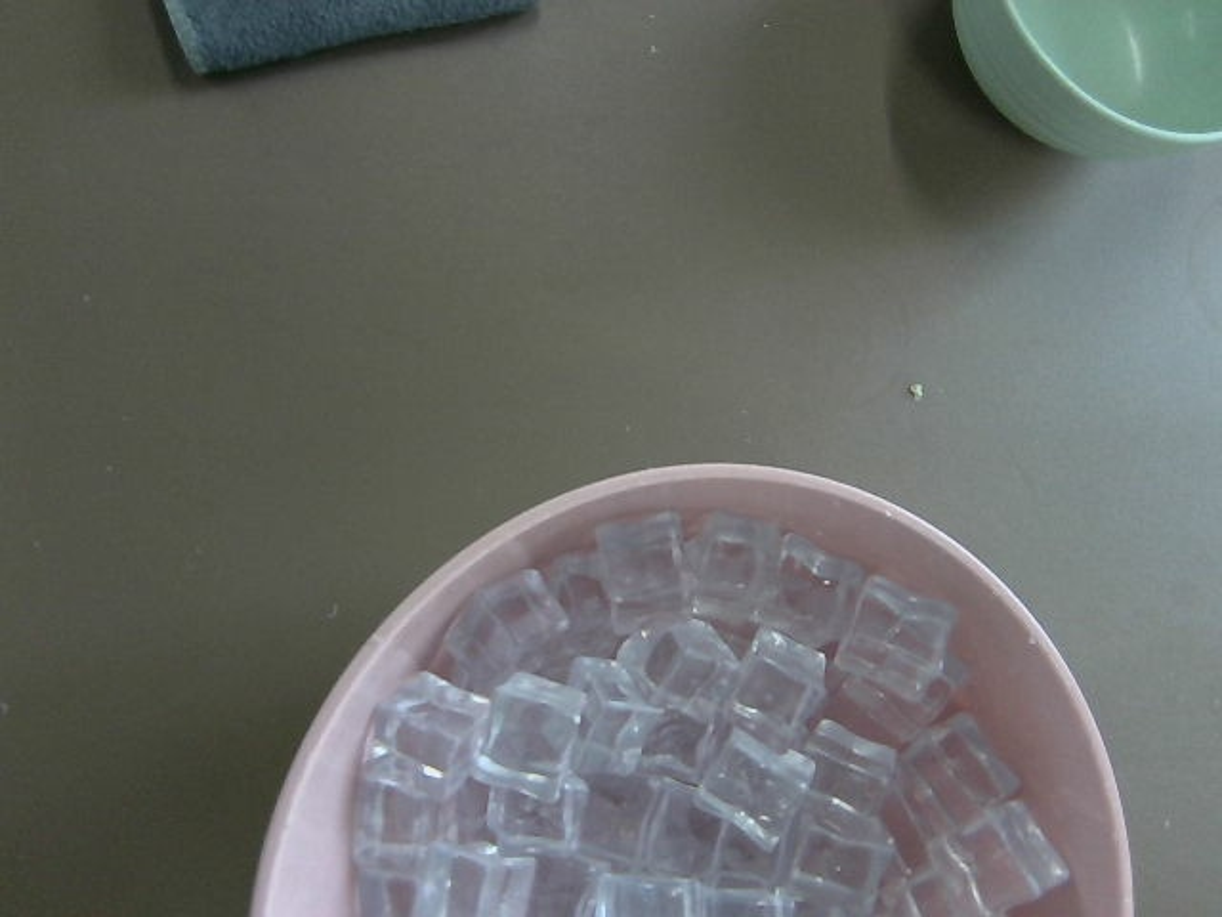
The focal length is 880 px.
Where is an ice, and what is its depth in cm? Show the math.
Position in the image: (537, 711)
Opposite edges: (515, 787), (545, 678)
Size in pixels = sqrt((545 - 515)^2 + (787 - 678)^2) = 113 px
Physical size: about 2.8 cm
Depth = focal length * physical size / size in pixels = 880 * 2.8 / 113 = 21.8 cm
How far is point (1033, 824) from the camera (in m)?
0.228
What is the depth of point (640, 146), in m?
0.318
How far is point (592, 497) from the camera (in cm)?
19.6
